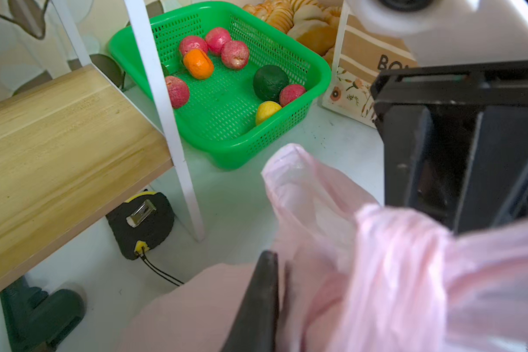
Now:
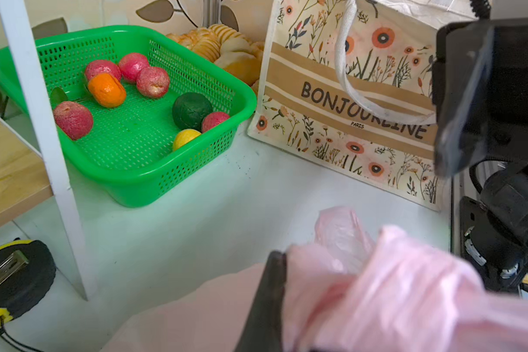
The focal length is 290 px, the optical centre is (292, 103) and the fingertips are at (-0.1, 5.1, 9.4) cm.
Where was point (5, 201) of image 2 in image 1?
[143, 170]
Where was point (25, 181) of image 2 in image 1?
[154, 154]
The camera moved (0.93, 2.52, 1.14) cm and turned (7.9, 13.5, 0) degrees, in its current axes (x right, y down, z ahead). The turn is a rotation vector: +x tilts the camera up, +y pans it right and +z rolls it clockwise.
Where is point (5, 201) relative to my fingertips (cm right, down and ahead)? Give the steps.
Match in image 1: (143, 170)
Lens distortion: small
Without the rotation = (143, 170) rotated by (-7.9, -13.5, 0) degrees = (32, 230)
Shift in y = 230 − 201 = 29 px
Pixels from centre = 230 − 103 = 127 px
Depth = (focal length × move down − pixels from centre × move ahead) / shift = (290 × 2.52 − 127 × 1.14) / 29 = (730.8 − 144.78) / 29 = 586.02 / 29 = 20.2 cm
Right of the camera ≈ -20.1 cm
Down from the camera ≈ 6.4 cm
From the fingertips = (right, down, depth) − fingertips = (-20.1, 6.4, 20.2) − (-0.1, 5.1, 9.4) = (-20.0, 1.3, 10.8) cm
If I closed now, would that point be between the fingertips? no
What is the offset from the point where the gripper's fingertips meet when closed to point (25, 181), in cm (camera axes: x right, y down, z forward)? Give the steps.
Match in image 1: (154, 154)
Lens distortion: small
Without the rotation = (154, 154) rotated by (-7.9, -13.5, 0) degrees = (50, 209)
Shift in y = 209 − 181 = 28 px
Pixels from centre = 209 − 103 = 106 px
Depth = (focal length × move down − pixels from centre × move ahead) / shift = (290 × 2.52 − 106 × 1.14) / 28 = (730.8 − 120.84) / 28 = 609.96 / 28 = 21.8 cm
Right of the camera ≈ -20.1 cm
Down from the camera ≈ 5.5 cm
From the fingertips = (right, down, depth) − fingertips = (-20.1, 5.5, 21.8) − (-0.1, 5.1, 9.4) = (-20.0, 0.4, 12.4) cm
If I closed now, would that point be between the fingertips? no
